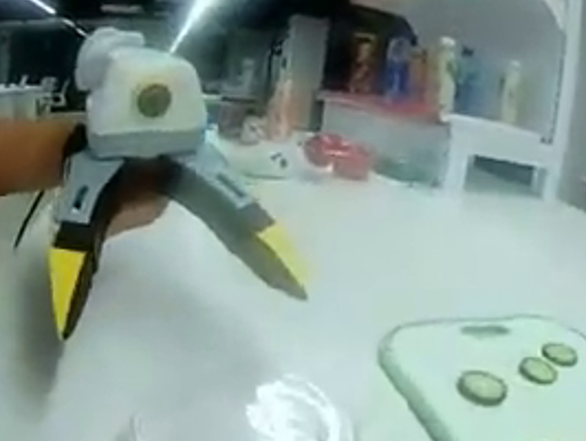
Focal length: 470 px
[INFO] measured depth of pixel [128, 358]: 25.3 centimetres
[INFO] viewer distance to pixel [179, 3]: 611.9 centimetres
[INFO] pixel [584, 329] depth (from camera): 36.1 centimetres
